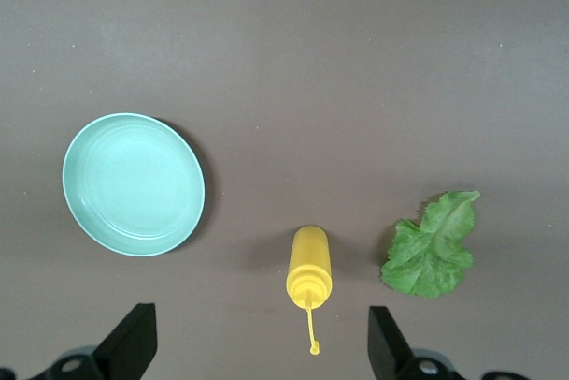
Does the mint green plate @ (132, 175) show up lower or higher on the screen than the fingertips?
The mint green plate @ (132, 175) is higher in the picture.
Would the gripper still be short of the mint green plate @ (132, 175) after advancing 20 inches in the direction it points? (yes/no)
no
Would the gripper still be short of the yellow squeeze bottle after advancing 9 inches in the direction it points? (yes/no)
no
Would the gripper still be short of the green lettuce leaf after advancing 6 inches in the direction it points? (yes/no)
yes
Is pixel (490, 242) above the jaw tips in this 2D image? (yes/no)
Yes.
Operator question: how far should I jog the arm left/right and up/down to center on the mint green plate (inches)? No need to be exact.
Relative to where the gripper currently aims, the mint green plate lies 8 inches to the left and 1 inch up.
